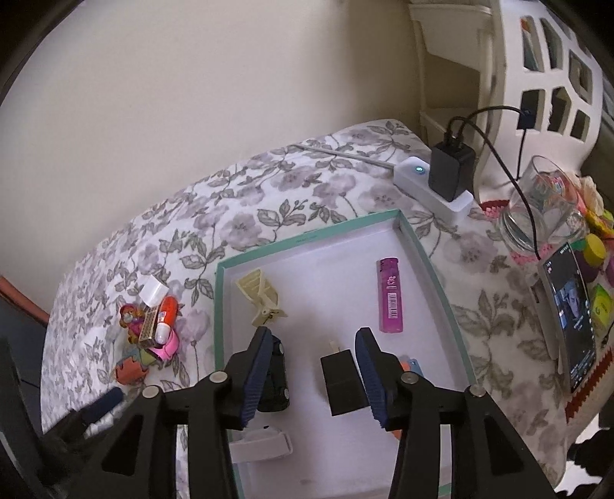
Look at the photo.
Input: Please tell me whether the surface at (x=302, y=425) or the surface at (x=339, y=292) is farther from the camera.
Output: The surface at (x=339, y=292)
Input: Please tell me whether the surface at (x=412, y=119) or the surface at (x=481, y=218) is farther from the camera.
Output: The surface at (x=412, y=119)
Input: Please tell me whether the surface at (x=299, y=162) or the surface at (x=510, y=275) is farther from the camera.
Output: The surface at (x=299, y=162)
Input: Guess how far the surface at (x=281, y=294) is from the lens. Report lengths in centimeters.
Output: Around 26.5 cm
Input: I need the actual distance from the surface at (x=412, y=119) to the surface at (x=481, y=218), not the on-screen one. Report lengths in centimeters.
Output: Around 33.9 cm
Input: I'd like to know the distance between the surface at (x=339, y=292) and the surface at (x=302, y=425). Report lengths in centimeters.
Output: Around 14.2 cm
